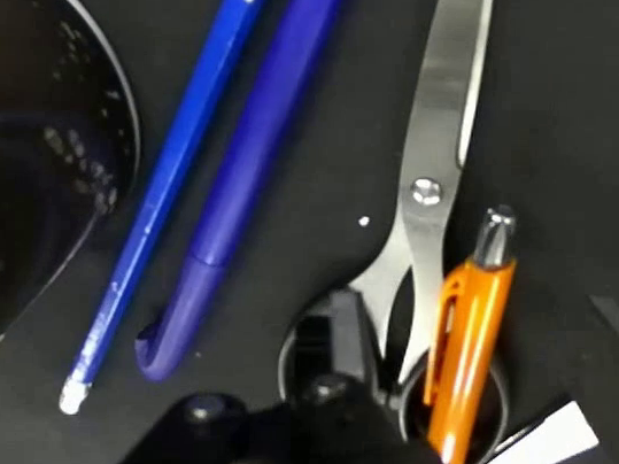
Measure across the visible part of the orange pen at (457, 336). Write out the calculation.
Physical span ≈ 1.5 cm
Opposite edges: (436, 332), (496, 346)
Span in the image = √((496 − 436)² + (346 − 332)²) = 62 px
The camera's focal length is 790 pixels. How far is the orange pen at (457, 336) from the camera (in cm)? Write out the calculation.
Distance = focal length × physical span ÷ span in the image = 790 × 1.5 ÷ 62 = 19.1 cm
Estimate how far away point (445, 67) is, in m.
0.155
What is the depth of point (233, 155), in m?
0.177
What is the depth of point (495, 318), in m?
0.175
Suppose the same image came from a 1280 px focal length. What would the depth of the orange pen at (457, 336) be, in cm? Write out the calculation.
Distance = focal length × physical span ÷ span in the image = 1280 × 1.5 ÷ 62 = 31.0 cm
